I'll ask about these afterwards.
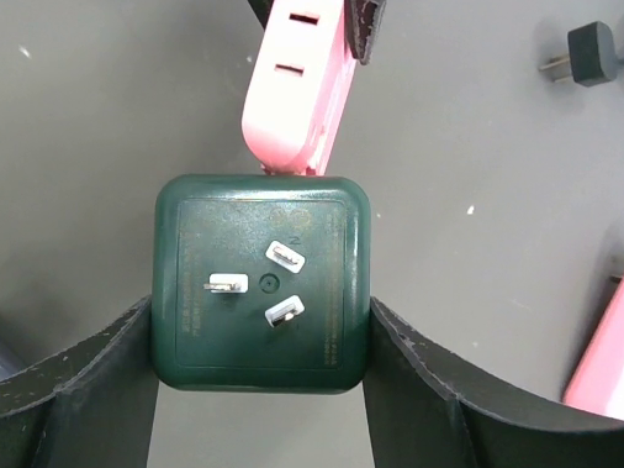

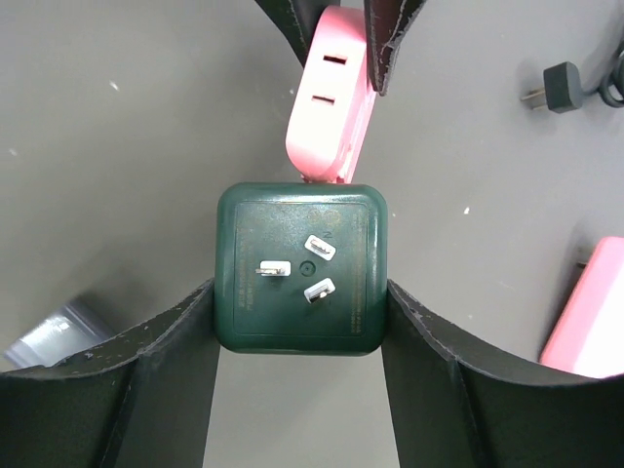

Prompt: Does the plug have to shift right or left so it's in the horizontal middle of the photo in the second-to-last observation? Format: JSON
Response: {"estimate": "left"}

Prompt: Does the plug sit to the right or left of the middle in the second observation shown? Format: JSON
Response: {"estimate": "right"}

